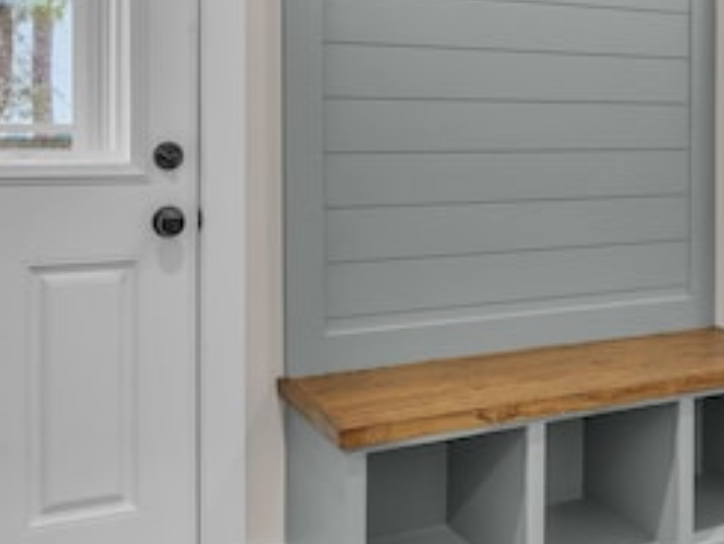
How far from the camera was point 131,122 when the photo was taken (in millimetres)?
2177

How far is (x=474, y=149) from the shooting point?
246 cm

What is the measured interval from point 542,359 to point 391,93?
29.3 inches

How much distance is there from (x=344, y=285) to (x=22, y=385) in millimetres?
692

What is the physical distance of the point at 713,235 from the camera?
2.71m

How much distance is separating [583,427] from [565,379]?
0.50m

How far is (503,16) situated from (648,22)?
0.45 metres

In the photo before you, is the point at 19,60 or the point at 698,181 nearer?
the point at 19,60

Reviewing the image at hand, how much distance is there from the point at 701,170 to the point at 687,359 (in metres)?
0.59

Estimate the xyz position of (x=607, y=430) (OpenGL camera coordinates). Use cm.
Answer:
(64, -41, -259)

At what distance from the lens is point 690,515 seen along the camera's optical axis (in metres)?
2.31

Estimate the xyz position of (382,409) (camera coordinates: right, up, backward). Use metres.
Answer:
(0.05, -0.27, -2.08)

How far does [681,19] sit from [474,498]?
1376 millimetres

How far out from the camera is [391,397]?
2.16 meters

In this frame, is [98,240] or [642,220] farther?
[642,220]

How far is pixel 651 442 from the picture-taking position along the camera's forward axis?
2.38m

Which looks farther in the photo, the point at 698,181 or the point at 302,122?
the point at 698,181

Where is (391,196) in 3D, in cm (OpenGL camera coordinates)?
(8, 18, -239)

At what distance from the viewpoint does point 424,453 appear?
2.54 metres

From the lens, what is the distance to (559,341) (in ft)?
8.48

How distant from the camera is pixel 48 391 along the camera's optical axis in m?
2.21
